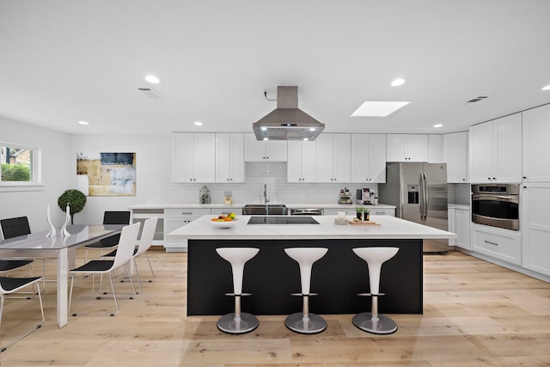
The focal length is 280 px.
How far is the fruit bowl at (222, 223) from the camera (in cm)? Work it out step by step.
Opposite edges: (210, 222), (238, 221)
Actual span ≈ 26.6 cm
Apparent span = √((238 - 210)² + (222 - 221)²) = 28 px
Depth = focal length × actual span / apparent span = 280 × 26.6 / 28 = 266.0 cm
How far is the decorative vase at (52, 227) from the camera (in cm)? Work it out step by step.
Opposite edges: (49, 206), (49, 237)
Actual span ≈ 35.2 cm
Apparent span = 237 - 206 = 31 px
Depth = focal length × actual span / apparent span = 280 × 35.2 / 31 = 317.9 cm
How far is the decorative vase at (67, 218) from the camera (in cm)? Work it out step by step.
Opposite edges: (67, 203), (66, 237)
Actual span ≈ 38.5 cm
Apparent span = √((67 - 66)² + (237 - 203)²) = 34 px
Depth = focal length × actual span / apparent span = 280 × 38.5 / 34 = 317.1 cm
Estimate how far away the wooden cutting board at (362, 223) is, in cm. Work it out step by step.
Opposite edges: (347, 222), (379, 223)
Actual span ≈ 33.7 cm
Apparent span = √((379 - 347)² + (223 - 222)²) = 32 px
Depth = focal length × actual span / apparent span = 280 × 33.7 / 32 = 294.9 cm
